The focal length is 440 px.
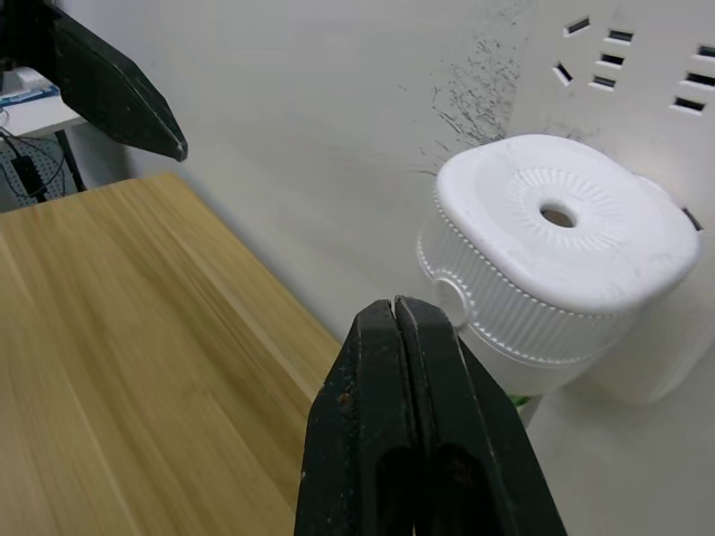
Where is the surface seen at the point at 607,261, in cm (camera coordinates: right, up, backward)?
(5.8, 0.1, -10.0)

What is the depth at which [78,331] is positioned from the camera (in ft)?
1.188

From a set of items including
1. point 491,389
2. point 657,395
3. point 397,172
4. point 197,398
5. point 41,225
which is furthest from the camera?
point 41,225

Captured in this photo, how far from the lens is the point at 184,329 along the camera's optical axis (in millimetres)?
376

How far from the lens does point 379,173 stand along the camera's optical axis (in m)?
0.264

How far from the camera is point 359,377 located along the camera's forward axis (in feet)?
0.220

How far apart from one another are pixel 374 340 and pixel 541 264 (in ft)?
0.152

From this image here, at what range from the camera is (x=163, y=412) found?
1.051 ft

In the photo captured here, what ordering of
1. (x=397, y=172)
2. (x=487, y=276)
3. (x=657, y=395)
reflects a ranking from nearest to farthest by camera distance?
1. (x=487, y=276)
2. (x=657, y=395)
3. (x=397, y=172)

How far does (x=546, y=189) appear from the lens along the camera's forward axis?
0.119m

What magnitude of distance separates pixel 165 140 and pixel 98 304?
12.20 inches

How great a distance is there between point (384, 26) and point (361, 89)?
0.124 ft

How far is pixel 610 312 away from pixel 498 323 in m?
0.024

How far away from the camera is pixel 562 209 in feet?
0.377

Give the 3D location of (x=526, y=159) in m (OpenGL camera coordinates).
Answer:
(0.050, 0.031, -0.127)

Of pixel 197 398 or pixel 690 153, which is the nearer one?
pixel 690 153

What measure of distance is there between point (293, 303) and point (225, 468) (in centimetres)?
15.9

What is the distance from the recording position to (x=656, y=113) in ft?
0.400

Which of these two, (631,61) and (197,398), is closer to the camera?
(631,61)

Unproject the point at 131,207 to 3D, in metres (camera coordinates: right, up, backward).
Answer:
(-0.254, 0.065, -0.487)

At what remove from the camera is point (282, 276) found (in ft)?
1.477

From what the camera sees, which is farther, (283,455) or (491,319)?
(283,455)

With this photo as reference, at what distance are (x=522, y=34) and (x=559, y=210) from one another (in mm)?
85
